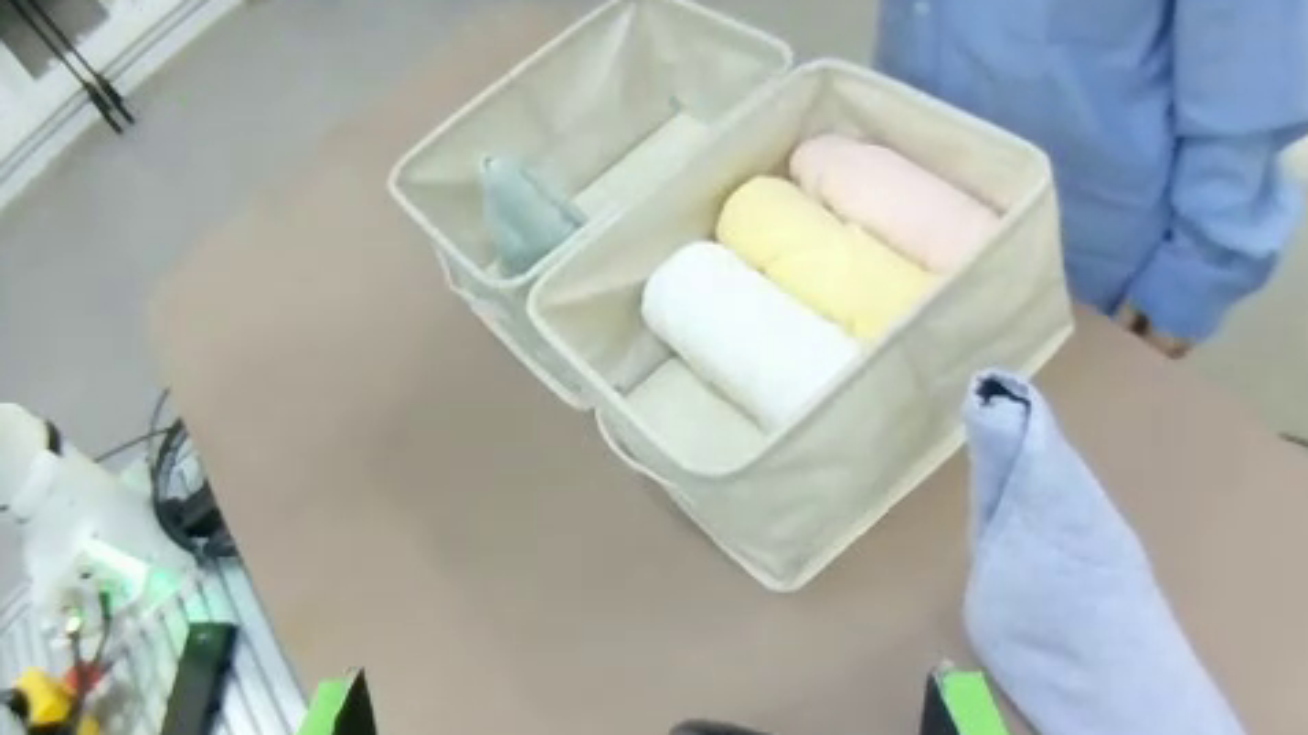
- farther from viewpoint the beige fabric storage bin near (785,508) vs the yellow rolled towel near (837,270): yellow rolled towel
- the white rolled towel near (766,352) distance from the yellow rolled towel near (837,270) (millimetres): 73
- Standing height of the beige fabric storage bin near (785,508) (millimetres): 143
